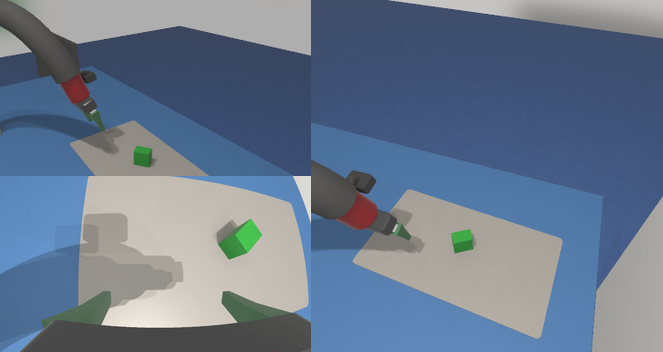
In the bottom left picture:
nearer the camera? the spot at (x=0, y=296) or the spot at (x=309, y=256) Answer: The spot at (x=0, y=296).
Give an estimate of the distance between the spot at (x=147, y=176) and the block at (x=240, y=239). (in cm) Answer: About 18.6 cm.
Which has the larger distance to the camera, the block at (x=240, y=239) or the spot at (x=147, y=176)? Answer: The spot at (x=147, y=176).
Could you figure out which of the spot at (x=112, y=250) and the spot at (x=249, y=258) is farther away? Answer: The spot at (x=249, y=258).
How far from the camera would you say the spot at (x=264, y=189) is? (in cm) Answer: About 33.2 cm.
